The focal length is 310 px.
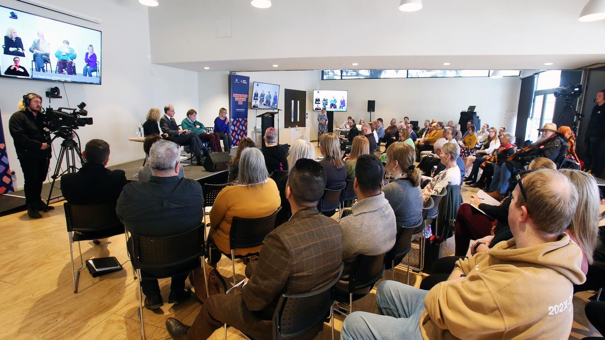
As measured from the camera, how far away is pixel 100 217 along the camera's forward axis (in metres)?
2.56

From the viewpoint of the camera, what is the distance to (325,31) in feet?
22.4

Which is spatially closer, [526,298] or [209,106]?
[526,298]

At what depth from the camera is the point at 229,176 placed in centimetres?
339

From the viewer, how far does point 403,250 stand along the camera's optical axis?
2.40 meters

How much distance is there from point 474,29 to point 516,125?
343 inches

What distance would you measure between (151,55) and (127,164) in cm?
281

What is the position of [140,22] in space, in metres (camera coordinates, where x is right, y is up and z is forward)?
(-3.84, 3.49, 7.41)

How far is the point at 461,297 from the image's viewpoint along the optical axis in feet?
3.77

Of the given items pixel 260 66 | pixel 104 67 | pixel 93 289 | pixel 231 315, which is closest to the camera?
pixel 231 315

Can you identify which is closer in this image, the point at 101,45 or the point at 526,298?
the point at 526,298

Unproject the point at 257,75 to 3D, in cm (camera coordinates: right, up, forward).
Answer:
(-162, 344, 1134)

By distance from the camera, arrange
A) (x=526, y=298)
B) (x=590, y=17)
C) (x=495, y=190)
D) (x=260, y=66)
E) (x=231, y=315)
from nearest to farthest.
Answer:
1. (x=526, y=298)
2. (x=231, y=315)
3. (x=590, y=17)
4. (x=495, y=190)
5. (x=260, y=66)

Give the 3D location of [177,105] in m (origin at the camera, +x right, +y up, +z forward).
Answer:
(-3.54, 1.83, 8.82)

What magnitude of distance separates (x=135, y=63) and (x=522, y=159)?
8302 mm

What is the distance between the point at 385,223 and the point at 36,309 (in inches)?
106

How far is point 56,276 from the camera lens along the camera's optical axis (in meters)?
2.86

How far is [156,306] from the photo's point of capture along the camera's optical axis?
7.93ft

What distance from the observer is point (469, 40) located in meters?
6.40

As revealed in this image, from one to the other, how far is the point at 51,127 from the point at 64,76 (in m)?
2.11

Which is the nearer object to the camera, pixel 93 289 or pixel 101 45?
pixel 93 289

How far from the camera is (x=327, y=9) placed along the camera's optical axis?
6.79m

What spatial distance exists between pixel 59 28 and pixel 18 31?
720 millimetres
